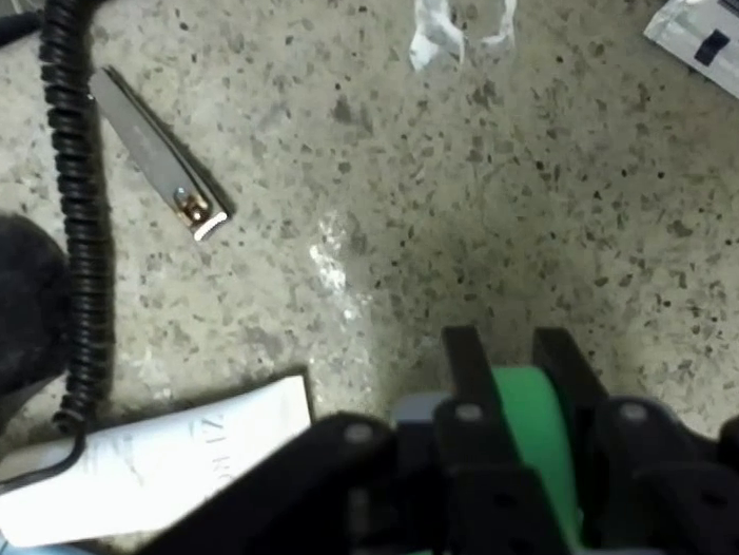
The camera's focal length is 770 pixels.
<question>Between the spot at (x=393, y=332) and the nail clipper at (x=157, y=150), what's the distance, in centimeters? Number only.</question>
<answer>9.0</answer>
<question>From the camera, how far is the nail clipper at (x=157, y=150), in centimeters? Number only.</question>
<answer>22.9</answer>
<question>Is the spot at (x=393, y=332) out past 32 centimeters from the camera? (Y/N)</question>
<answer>N</answer>
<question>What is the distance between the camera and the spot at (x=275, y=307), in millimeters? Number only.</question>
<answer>242</answer>
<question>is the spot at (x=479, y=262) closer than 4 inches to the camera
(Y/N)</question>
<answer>N</answer>
